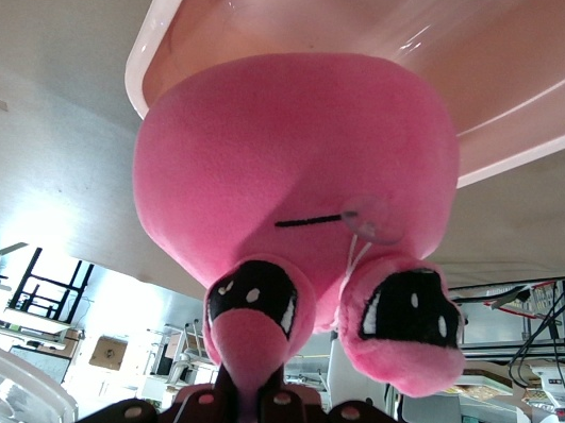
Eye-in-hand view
From this vantage point, how far off is the surface at x=183, y=400? (in centimetres)
Around 12 centimetres.
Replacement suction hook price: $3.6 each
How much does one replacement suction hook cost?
One replacement suction hook costs $3.6.
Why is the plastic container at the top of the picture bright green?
The container at the top is actually pink, not green.
Find the depth of the surface at x=365, y=34. (in centimetres)
Around 37 centimetres.
is the camera less than 8 centimetres away from the toy @ x=293, y=175
No.
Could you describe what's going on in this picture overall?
A pink plush toy with black and white eye patches is seen up close, just above dark gripper jaws at the bottom edge. Behind it are a grey surface and a smooth pink plastic container. The background looks like a bright, cluttered indoor workspace with furniture and cables.
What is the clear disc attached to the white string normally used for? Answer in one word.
Sticking
